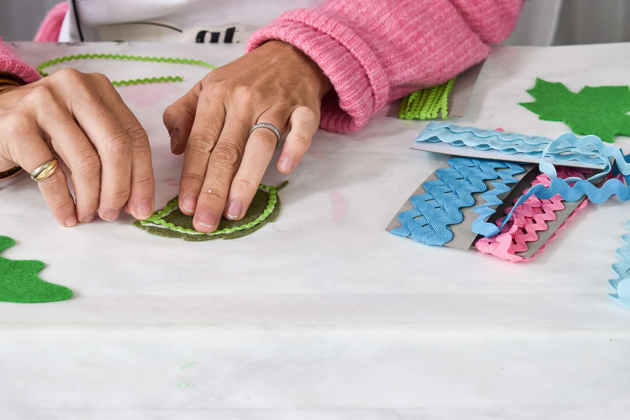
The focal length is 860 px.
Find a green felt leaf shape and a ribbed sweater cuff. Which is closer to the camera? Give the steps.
Green felt leaf shape: at (225, 228), depth ≈ 58.2 cm
Ribbed sweater cuff: at (335, 64), depth ≈ 68.4 cm
Comparison: 58.2 < 68.4
Answer: green felt leaf shape
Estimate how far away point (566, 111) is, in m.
0.720
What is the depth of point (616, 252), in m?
0.552
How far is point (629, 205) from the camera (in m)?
0.597
